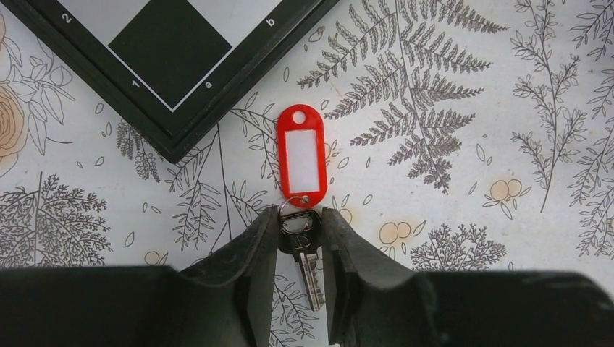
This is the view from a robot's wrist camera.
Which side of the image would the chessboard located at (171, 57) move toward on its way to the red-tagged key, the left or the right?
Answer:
right
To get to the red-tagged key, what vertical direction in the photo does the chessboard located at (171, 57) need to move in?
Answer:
down
